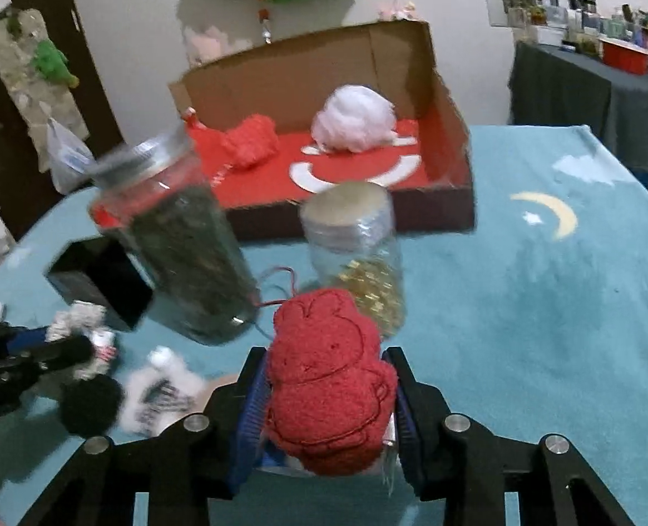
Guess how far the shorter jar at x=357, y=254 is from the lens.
Approximately 14.7 centimeters.
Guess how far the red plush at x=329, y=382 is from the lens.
Approximately 8.8 centimeters.
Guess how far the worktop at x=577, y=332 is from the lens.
Approximately 15.0 centimeters.
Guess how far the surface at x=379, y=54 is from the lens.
Approximately 37.2 centimeters.
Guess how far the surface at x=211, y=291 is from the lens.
Approximately 18.3 centimeters.
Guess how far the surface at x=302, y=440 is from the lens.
Approximately 8.2 centimeters.
